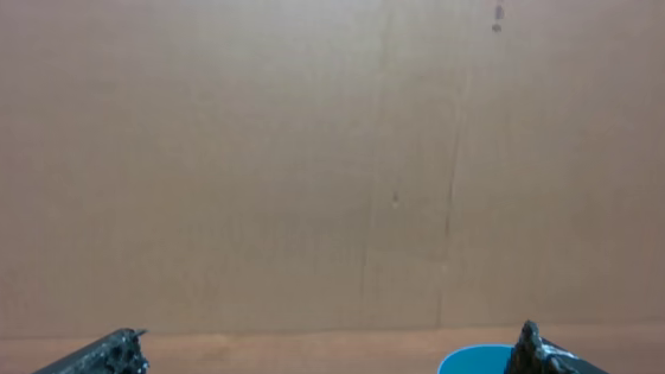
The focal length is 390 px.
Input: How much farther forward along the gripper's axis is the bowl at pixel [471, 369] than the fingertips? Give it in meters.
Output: about 0.226 meters
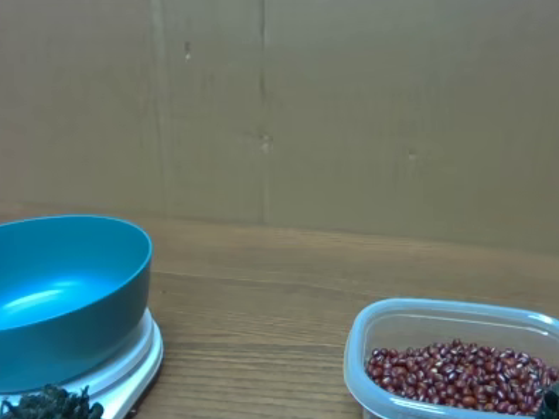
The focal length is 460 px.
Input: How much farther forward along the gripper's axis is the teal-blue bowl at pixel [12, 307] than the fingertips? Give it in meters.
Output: about 0.241 meters
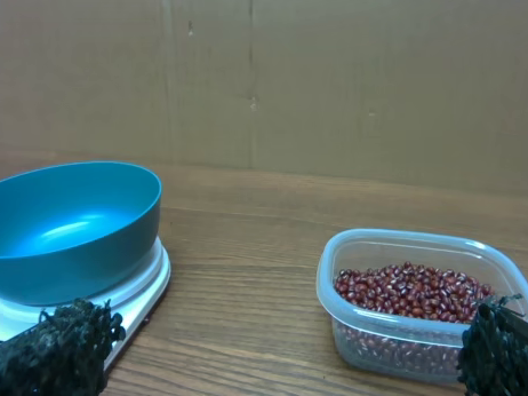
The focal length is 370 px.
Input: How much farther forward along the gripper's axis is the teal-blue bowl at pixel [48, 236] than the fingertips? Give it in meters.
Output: about 0.241 meters
